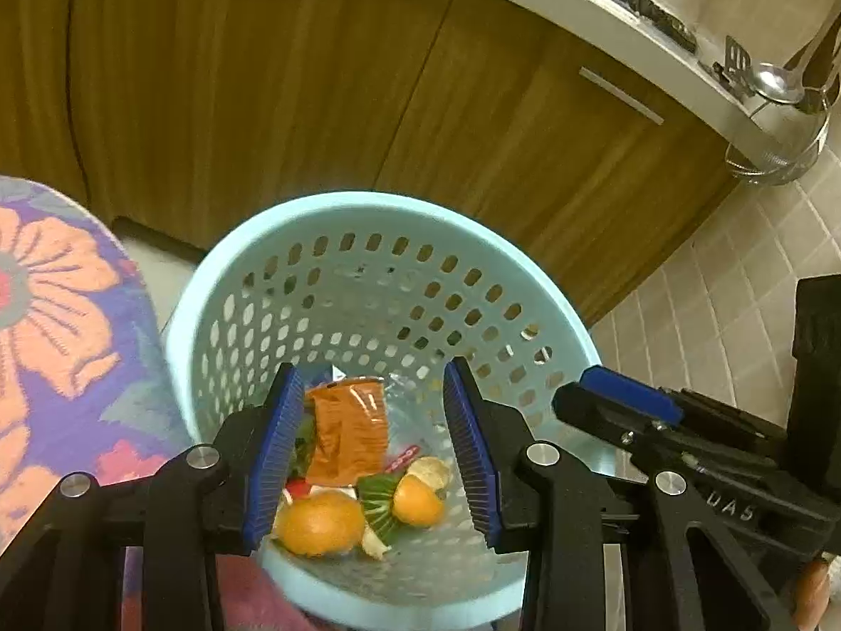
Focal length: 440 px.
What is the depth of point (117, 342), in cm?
13.5
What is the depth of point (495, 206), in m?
0.653
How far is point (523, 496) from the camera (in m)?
0.070
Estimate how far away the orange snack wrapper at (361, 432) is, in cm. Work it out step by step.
Actual span ≈ 6.4 cm
Edge pixels: (315, 432), (388, 432)
Apparent span = 388 - 315 = 73 px
Depth = focal length * actual span / apparent span = 440 * 6.4 / 73 = 38.6 cm
